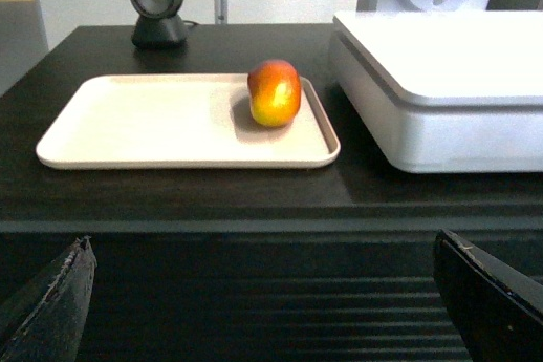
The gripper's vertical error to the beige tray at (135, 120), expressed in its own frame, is 15.2 centimeters down.
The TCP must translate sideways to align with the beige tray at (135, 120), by 10.9 centimeters to the left.
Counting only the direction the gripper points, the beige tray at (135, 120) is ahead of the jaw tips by 36.6 centimeters.
